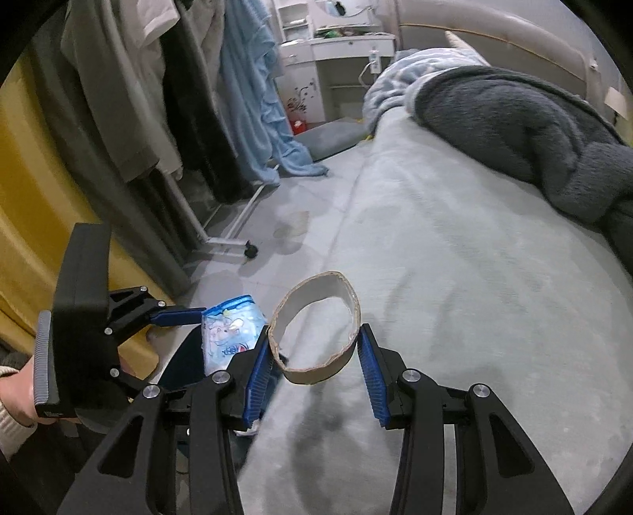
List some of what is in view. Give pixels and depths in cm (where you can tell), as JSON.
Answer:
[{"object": "tissue pack", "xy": [230, 333], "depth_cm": 18.5}, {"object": "squashed brown cardboard ring", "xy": [317, 323]}, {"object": "white dresser", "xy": [336, 60], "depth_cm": 112.3}, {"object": "dark fleece blanket", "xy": [534, 131]}]

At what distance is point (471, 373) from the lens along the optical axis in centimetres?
12.4

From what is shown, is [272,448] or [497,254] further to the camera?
[497,254]

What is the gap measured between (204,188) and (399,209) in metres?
0.74

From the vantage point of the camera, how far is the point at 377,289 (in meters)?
0.19

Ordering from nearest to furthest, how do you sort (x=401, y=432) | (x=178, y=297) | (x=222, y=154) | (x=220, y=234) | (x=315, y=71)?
(x=401, y=432), (x=222, y=154), (x=178, y=297), (x=220, y=234), (x=315, y=71)

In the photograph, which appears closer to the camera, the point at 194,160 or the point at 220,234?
the point at 194,160

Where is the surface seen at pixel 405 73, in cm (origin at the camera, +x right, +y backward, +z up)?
(24.6, -47.8, 53.2)

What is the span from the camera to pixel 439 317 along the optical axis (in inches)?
6.15

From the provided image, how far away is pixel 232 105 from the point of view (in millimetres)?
783

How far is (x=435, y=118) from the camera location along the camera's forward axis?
0.32 m

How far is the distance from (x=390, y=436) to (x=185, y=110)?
62.1 centimetres

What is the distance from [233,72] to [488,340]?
3.481 feet

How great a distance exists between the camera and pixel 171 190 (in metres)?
0.67

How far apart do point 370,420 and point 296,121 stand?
5.375 feet

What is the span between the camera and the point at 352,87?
4.405 feet

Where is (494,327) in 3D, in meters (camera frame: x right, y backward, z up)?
(0.130, -0.139, -0.044)

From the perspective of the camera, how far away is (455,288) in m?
0.17
